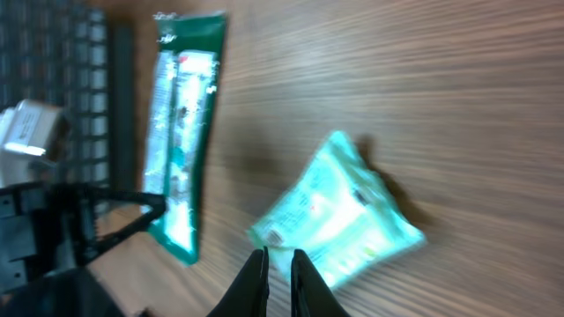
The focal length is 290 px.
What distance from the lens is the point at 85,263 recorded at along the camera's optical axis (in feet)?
0.680

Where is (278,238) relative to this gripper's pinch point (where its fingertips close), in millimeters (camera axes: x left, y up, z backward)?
(0, -28, -129)

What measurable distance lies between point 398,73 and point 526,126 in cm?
7.0

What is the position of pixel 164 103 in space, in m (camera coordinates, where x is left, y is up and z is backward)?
(0.147, 0.070, -0.366)

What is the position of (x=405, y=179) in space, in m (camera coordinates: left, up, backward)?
(-0.077, -0.013, -0.174)

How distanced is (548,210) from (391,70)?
0.106 metres

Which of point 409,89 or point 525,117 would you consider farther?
point 409,89

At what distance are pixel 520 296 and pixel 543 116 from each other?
0.087 meters

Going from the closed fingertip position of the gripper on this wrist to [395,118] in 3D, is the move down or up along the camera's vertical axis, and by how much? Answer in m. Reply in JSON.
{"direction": "up", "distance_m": 0.059}

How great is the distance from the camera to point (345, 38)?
0.198 m

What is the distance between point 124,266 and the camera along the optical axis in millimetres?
556

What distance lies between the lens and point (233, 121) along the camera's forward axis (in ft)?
0.954

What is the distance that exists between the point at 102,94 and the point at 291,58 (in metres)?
0.357

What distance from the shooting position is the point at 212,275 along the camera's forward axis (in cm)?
33.3

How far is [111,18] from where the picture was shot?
17.63 inches

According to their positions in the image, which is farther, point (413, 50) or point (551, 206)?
point (413, 50)

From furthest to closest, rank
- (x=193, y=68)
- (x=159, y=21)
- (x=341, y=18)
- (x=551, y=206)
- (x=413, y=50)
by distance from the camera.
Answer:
(x=159, y=21)
(x=193, y=68)
(x=341, y=18)
(x=413, y=50)
(x=551, y=206)

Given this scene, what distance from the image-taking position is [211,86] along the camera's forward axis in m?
0.304

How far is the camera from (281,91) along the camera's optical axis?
9.55 inches

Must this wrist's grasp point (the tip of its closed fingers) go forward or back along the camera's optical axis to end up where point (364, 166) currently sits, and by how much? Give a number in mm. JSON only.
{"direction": "forward", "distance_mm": 88}

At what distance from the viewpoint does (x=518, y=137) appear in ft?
0.447

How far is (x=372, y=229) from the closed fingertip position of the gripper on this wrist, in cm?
8.6

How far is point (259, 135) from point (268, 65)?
0.062 m

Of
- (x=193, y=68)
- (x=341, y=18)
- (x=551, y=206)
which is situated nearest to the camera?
(x=551, y=206)

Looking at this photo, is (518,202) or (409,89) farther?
(409,89)

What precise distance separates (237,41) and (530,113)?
23.6 cm

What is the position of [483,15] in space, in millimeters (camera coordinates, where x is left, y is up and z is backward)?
(-104, 72, -143)
